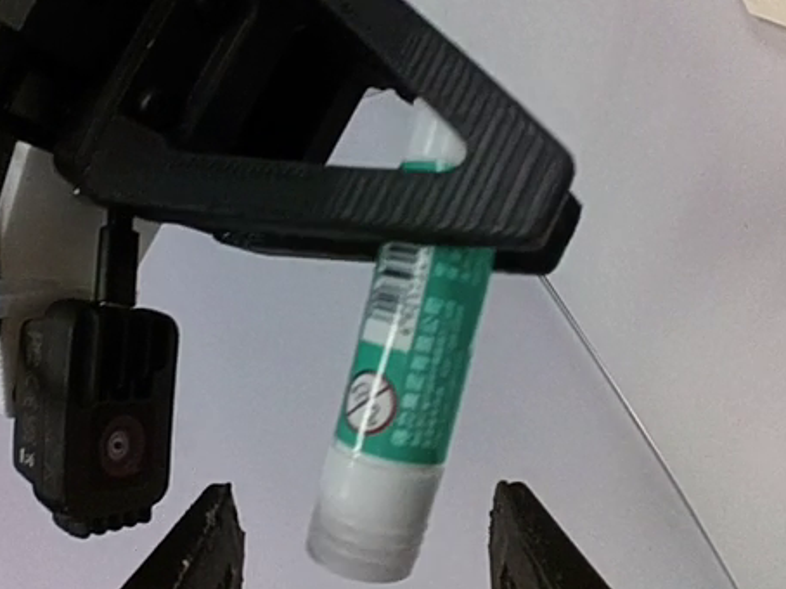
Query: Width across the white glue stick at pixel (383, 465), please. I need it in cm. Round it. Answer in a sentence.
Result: My estimate is 2 centimeters.
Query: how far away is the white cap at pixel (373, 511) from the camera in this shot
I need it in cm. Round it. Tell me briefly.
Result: Approximately 8 centimeters.
